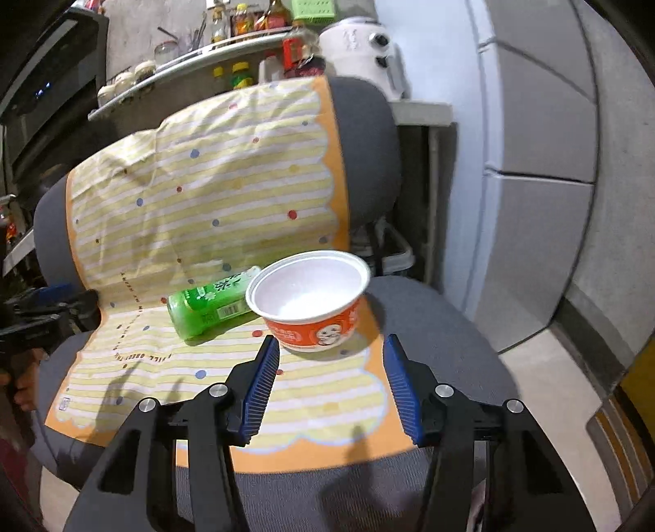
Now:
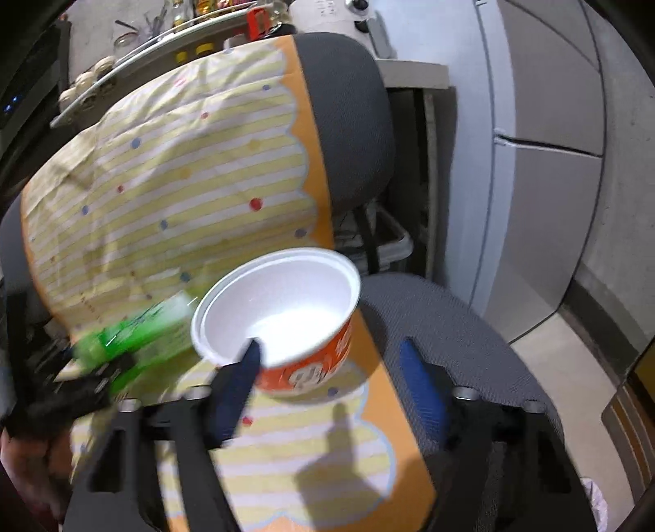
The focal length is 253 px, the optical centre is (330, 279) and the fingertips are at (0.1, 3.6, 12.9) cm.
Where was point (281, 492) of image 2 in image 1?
[302, 420]
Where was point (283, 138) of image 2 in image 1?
[316, 165]
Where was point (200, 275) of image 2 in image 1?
[240, 266]
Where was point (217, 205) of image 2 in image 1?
[261, 212]
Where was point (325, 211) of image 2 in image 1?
[344, 224]
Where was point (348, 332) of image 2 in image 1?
[358, 308]
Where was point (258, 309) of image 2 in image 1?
[290, 291]
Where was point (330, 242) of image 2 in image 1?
[347, 248]
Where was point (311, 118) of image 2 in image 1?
[339, 152]
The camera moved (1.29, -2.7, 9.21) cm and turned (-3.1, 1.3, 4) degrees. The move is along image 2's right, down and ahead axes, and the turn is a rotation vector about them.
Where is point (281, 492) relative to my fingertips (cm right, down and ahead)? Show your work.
Match in image 1: (302, 420)
Lens distortion: too large to triangulate
Depth by eye ~ 13.2 cm
Right of the camera ~ -3.5 cm
Down from the camera ~ 15.5 cm
Offset = (right, down, depth) - fingertips = (-3.5, 15.5, 13.2) - (0.1, 3.6, 12.9) = (-3.6, 11.9, 0.3) cm
If I closed now, would that point be between the fingertips? no
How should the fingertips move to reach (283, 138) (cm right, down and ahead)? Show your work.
Match in image 1: (316, 165)
Lens distortion: too large to triangulate
Depth by eye ~ 25.7 cm
Right of the camera ~ -5.5 cm
Down from the camera ~ -16.4 cm
Offset = (right, down, depth) - fingertips = (-5.5, -16.4, 25.7) - (0.1, 3.6, 12.9) = (-5.6, -20.0, 12.8) cm
If I closed now, would that point be between the fingertips? no
